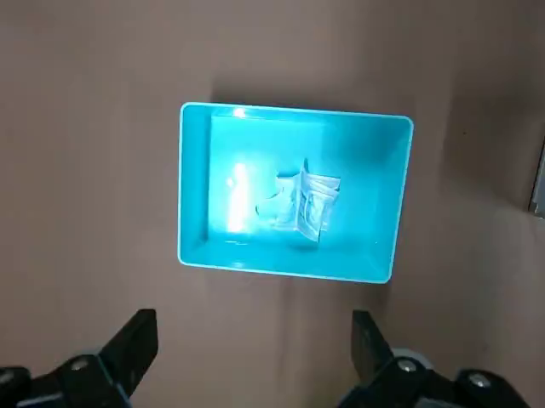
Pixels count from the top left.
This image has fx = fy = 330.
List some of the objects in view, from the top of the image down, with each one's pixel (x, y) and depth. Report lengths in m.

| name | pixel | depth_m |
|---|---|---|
| blue plastic tray | [231, 155] | 0.573 |
| crumpled face mask | [304, 201] | 0.571 |

